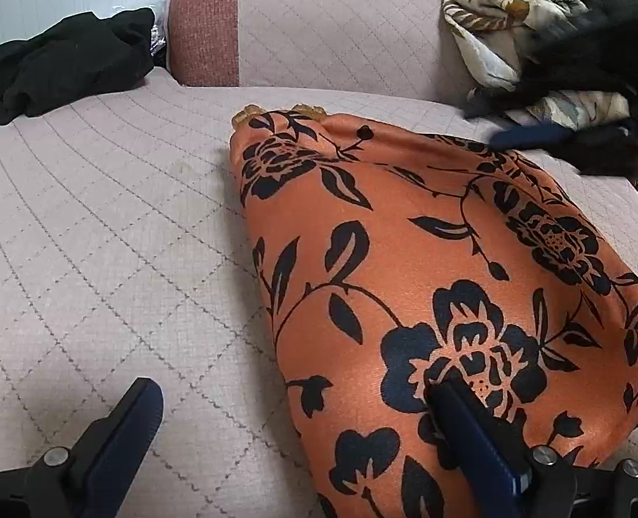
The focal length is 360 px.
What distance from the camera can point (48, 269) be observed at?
16.1 centimetres

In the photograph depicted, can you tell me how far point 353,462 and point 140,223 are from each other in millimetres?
180

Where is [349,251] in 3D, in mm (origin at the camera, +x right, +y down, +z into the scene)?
(11, -3, 132)

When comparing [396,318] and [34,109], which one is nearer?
[396,318]

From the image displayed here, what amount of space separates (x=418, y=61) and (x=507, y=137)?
0.359 meters

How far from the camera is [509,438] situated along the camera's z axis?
0.072 m

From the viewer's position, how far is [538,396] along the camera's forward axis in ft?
0.356

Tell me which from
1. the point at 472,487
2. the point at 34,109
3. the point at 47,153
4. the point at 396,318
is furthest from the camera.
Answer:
the point at 34,109

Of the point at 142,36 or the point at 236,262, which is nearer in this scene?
the point at 236,262

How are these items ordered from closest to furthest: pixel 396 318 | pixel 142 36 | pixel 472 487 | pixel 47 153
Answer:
pixel 472 487 → pixel 396 318 → pixel 47 153 → pixel 142 36

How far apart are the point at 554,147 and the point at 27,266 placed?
33.7 centimetres

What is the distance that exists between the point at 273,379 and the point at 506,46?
0.566 meters

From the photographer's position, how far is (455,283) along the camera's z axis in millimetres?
132

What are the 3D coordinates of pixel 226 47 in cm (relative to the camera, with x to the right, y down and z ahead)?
(-12.2, -29.4, 41.9)

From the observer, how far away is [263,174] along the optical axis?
0.182m

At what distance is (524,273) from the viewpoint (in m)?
0.147

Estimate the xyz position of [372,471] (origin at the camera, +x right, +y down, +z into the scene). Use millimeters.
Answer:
(16, 59, 86)

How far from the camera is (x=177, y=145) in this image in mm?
282

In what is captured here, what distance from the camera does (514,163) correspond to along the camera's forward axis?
227 mm

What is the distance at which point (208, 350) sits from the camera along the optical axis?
0.148 metres

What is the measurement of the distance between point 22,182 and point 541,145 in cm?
39.6

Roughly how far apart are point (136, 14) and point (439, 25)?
0.448m

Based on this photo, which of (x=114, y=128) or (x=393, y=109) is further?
(x=393, y=109)
